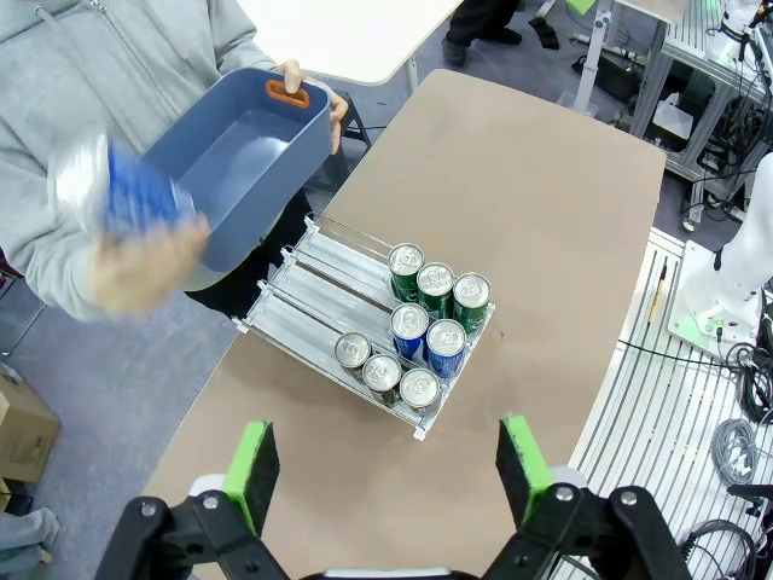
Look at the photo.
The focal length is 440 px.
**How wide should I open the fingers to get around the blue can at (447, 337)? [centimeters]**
4.7 cm

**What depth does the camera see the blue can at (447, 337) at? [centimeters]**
55.9 cm

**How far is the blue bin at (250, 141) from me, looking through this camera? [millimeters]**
625 mm

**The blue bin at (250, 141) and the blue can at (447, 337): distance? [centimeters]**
41.7 cm

